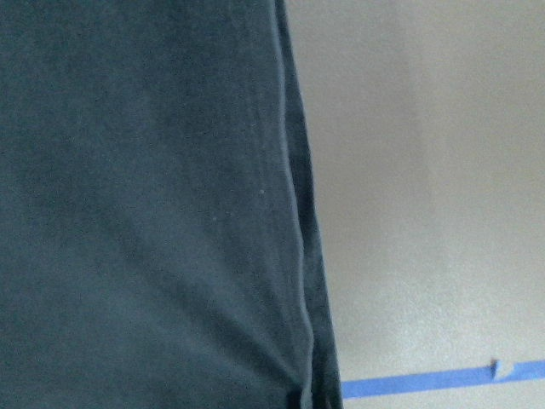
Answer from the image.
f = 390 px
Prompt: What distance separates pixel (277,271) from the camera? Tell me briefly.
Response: About 15.6cm from the camera.

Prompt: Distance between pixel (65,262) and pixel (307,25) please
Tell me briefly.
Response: Approximately 13.2cm.

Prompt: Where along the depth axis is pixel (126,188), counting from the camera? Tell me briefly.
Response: Its depth is about 15.6cm.

